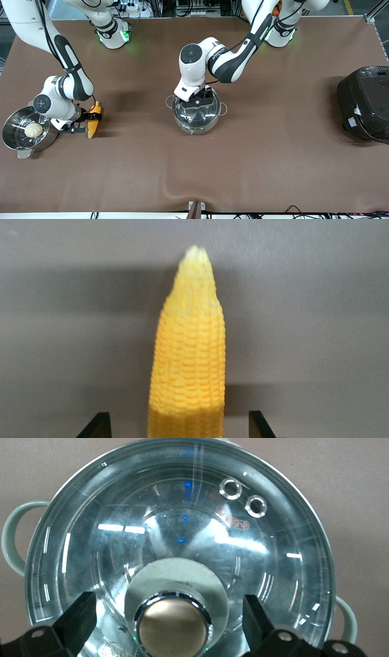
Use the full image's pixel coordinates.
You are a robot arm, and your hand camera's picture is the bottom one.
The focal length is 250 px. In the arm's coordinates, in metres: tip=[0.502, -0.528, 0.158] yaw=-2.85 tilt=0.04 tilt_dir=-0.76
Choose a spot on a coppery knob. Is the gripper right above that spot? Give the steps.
Coppery knob: at (170, 630)
Spot straight below the gripper: (169, 607)
Offset right in the picture ≈ 0.004 m
Offset up in the picture ≈ 0.002 m
Picture right, in the arm's axes = (cos(yaw), sin(yaw)) = (cos(-2.85), sin(-2.85)) = (-0.958, -0.287)
Picture up, in the arm's axes = (-sin(yaw), cos(yaw)) = (0.287, -0.958)
Move = offset right * picture right + offset up * picture up = 0.004 * (-0.958, -0.287) + 0.002 * (0.287, -0.958) = (-0.003, -0.003) m
Goal = tip + move = (0.502, -0.528) + (-0.003, -0.003) = (0.499, -0.531) m
Length of the move = sqrt((-0.003)^2 + (-0.003)^2) = 0.004 m
Lined up (within 0.02 m)? 0.004 < 0.02, so yes
